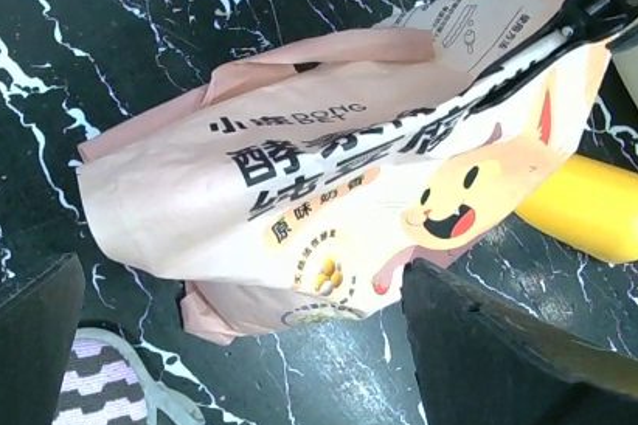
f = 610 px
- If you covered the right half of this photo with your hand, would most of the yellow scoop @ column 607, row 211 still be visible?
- no
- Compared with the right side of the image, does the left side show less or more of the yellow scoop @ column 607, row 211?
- less
